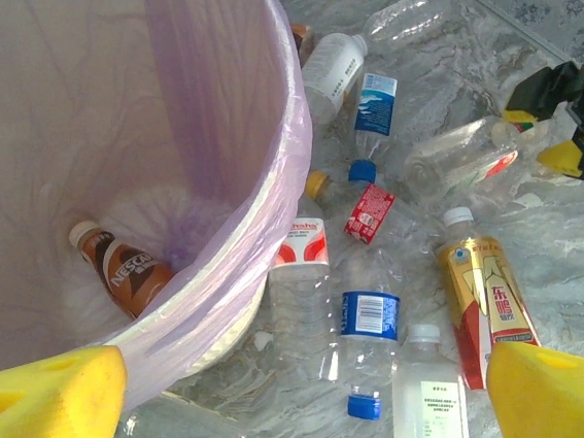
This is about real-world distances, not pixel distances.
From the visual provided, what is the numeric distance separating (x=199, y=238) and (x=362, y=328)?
0.590 feet

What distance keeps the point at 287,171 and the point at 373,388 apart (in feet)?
0.99

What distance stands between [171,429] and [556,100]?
508mm

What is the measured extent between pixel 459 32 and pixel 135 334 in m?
0.65

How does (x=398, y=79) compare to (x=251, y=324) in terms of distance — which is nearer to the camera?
(x=251, y=324)

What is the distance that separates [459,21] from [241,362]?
0.58 m

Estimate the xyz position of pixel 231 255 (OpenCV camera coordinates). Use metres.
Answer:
(-0.023, 0.013, 0.151)

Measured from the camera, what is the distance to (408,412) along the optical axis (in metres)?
0.36

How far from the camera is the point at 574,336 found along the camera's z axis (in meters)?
0.43

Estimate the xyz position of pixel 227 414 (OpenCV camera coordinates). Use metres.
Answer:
(-0.062, 0.188, 0.389)

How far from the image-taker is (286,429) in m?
0.39

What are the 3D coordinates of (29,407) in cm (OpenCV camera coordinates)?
(-4.2, 3.0, 6.5)

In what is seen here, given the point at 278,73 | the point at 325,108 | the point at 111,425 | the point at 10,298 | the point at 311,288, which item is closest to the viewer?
the point at 111,425

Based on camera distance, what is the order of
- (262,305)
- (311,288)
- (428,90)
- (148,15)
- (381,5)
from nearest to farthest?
(148,15)
(311,288)
(262,305)
(428,90)
(381,5)

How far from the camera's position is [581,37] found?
632mm

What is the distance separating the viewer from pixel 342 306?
39.7cm

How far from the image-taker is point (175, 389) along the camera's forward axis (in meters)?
0.40

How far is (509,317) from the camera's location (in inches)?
14.41

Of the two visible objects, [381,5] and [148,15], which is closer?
[148,15]

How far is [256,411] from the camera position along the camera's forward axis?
0.39m

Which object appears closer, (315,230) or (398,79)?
(315,230)

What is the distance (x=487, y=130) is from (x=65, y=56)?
44.3cm

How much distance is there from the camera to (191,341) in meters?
0.17
